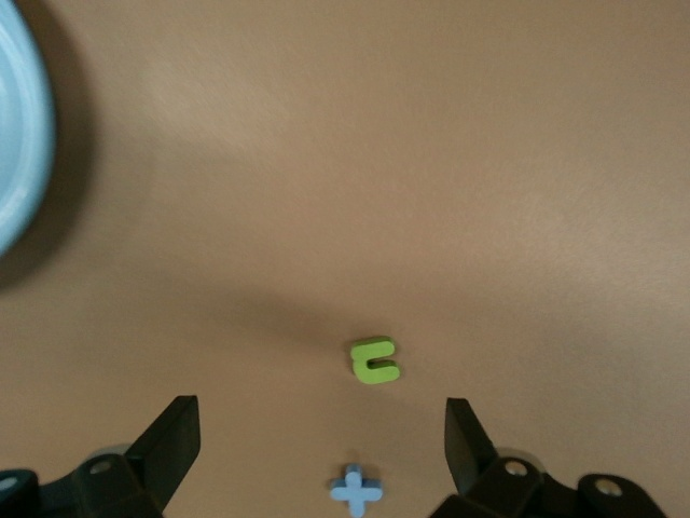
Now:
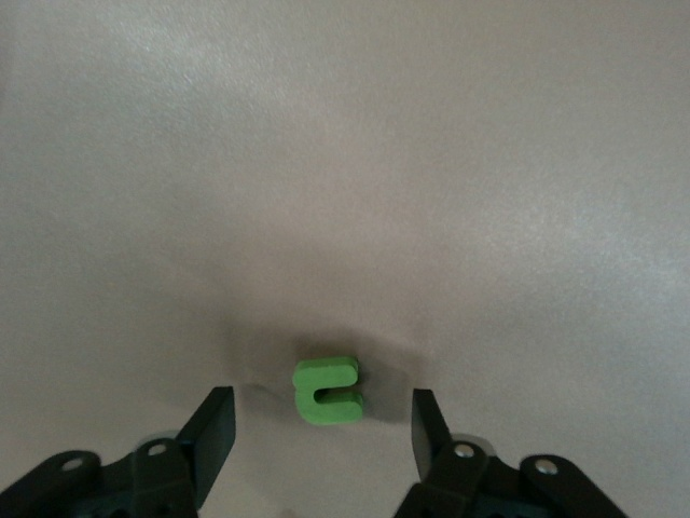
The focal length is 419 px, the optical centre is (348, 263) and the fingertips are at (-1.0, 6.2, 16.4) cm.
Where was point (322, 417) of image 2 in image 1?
[371, 377]
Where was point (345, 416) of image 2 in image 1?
[387, 376]
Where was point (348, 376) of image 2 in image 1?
[388, 349]
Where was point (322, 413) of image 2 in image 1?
[371, 375]
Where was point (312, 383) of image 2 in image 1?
[363, 355]
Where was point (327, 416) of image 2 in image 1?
[374, 377]
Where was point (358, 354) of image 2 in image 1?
[393, 334]
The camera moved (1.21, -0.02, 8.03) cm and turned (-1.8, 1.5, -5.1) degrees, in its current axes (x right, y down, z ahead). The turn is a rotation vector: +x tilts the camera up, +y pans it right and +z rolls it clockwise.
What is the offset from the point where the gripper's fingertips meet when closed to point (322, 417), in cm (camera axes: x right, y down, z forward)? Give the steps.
In image 1: (371, 377)
Lens distortion: small
Corrected for the turn = (371, 377) rotated by (1.8, -1.5, 5.1) degrees = (350, 364)
Shift in y = 364 − 417 = -53 px
Pixels from centre = 364 − 263 = 101 px
Depth = (focal length × move down − pixels from centre × move ahead) / shift = (419 × (-0.02) − 101 × 8.03) / (-53) = (-8.38 − 811.03) / (-53) = -819.41 / (-53) = 15.5 cm
Right of the camera = (x − centre x) × depth / focal length = (322 − 348) × 15.5 / 419 = -1.0 cm
Down from the camera = (y − centre y) × depth / focal length = (417 − 263) × 15.5 / 419 = 5.7 cm
From the fingertips = (right, down, depth) − fingertips = (-1.0, 5.7, 15.5) − (-1.0, 6.2, 16.4) = (0.0, -0.5, -0.9) cm
Between the fingers? yes
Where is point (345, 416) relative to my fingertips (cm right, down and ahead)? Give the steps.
In image 1: (387, 376)
Lens distortion: small
Corrected for the turn = (387, 376) rotated by (1.8, -1.5, 5.1) degrees = (366, 364)
Shift in y = 364 − 416 = -52 px
Pixels from centre = 364 − 263 = 101 px
Depth = (focal length × move down − pixels from centre × move ahead) / shift = (419 × (-0.02) − 101 × 8.03) / (-52) = (-8.38 − 811.03) / (-52) = -819.41 / (-52) = 15.8 cm
Right of the camera = (x − centre x) × depth / focal length = (345 − 348) × 15.8 / 419 = -0.1 cm
Down from the camera = (y − centre y) × depth / focal length = (416 − 263) × 15.8 / 419 = 5.8 cm
From the fingertips = (right, down, depth) − fingertips = (-0.1, 5.8, 15.8) − (-1.0, 6.2, 16.4) = (0.9, -0.4, -0.6) cm
Between the fingers? yes
